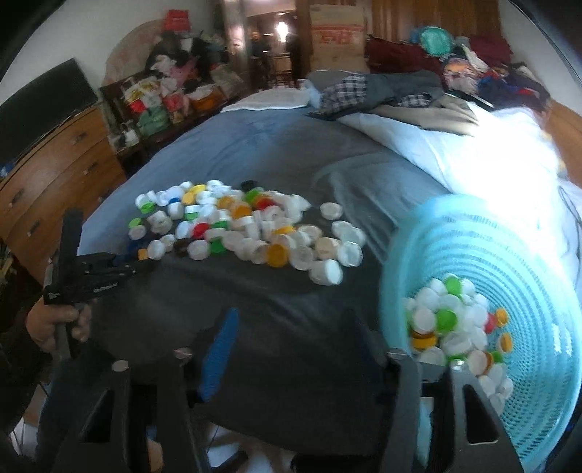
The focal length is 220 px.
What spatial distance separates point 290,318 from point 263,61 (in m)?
3.479

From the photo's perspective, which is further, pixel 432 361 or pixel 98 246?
pixel 98 246

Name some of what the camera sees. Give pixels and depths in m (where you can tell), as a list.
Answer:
- white quilt [454,160]: 0.425 m
- wooden dresser [54,163]
- teal mesh basket [509,247]

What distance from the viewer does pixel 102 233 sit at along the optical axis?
0.372 metres

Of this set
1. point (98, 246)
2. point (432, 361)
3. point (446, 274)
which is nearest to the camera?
point (432, 361)

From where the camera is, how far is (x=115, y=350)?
8.38 inches

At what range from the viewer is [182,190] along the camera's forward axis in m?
0.398

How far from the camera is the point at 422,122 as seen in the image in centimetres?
54.1

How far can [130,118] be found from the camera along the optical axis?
1.012 metres

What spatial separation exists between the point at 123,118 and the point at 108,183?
0.543 metres

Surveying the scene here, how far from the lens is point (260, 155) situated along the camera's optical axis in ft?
1.715

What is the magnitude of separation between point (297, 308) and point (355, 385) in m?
0.108

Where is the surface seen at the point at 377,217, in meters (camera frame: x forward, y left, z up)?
(0.354, -0.155, 0.059)

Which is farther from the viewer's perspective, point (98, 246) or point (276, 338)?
point (98, 246)

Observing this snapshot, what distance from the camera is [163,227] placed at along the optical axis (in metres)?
0.344

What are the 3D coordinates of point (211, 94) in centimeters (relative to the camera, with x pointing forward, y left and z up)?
(133.1, 56.9, 120.3)

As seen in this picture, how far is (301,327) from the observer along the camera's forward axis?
23.2 centimetres

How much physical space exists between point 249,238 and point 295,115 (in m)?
0.685
